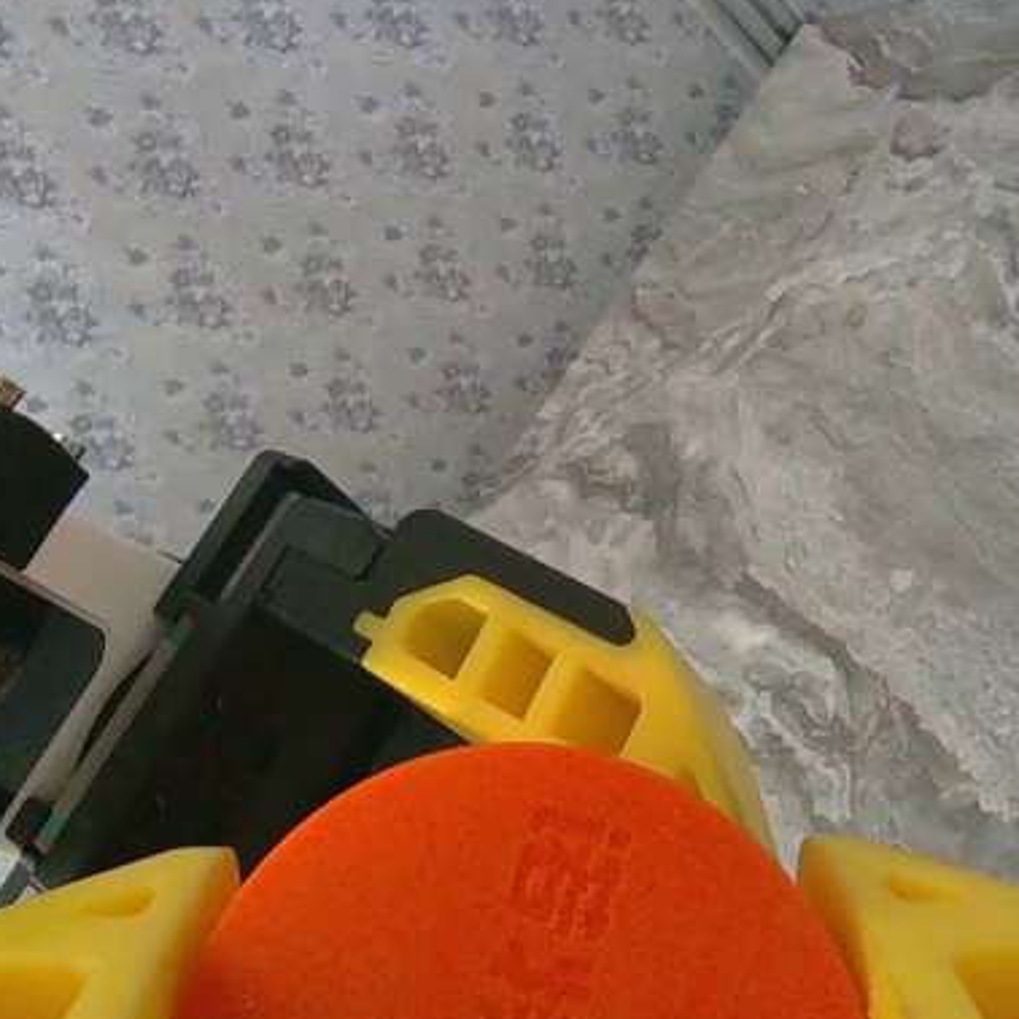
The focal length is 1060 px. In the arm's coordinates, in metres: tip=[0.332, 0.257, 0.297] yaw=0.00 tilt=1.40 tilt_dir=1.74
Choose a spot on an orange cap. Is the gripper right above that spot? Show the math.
Orange cap: pixel (529, 958)
Spot straight below the gripper: right of the image
Error right in the image ≈ 0.012 m (measured in the arm's xy plane; from this camera angle, the point appears left of the landing spot)
Error up in the image ≈ -0.014 m
Image right, in the arm's axes = (cos(yaw), sin(yaw)) = (cos(0.00), sin(0.00)) = (1.000, 0.000)
Image up, in the arm's axes = (-sin(yaw), cos(yaw)) = (0.000, 1.000)
Move = error right * image right + error up * image up = 0.012 * (1.000, 0.000) + (-0.014) * (0.000, 1.000) = (0.012, -0.014) m
Target = tip + move = (0.332, 0.257) + (0.012, -0.014) = (0.344, 0.243) m
Distance to move = sqrt(0.012^2 + (-0.014)^2) = 0.018 m
Lined up (within 0.02 m)? 0.018 < 0.02, so yes
